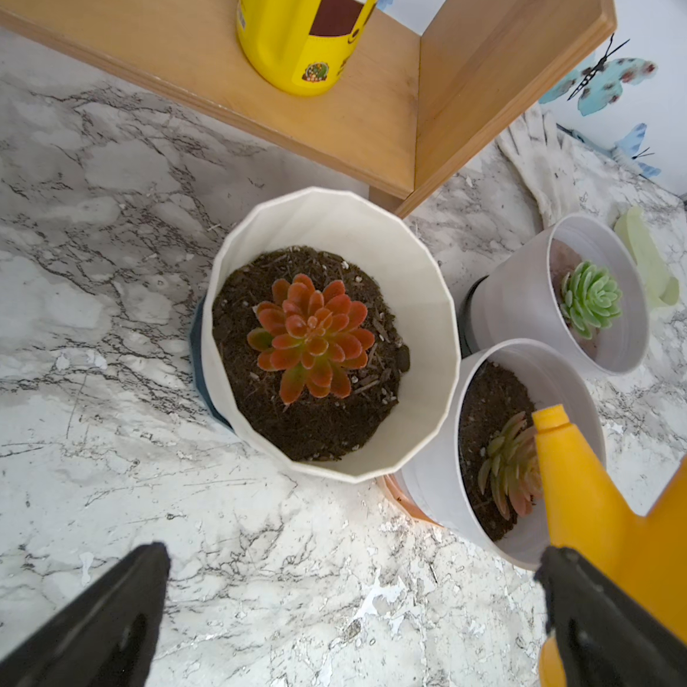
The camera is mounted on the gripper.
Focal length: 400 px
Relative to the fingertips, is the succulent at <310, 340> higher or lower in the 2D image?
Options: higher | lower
higher

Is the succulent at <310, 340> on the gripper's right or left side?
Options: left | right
left

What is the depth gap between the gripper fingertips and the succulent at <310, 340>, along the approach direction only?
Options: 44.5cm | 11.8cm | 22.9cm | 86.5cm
11.8cm

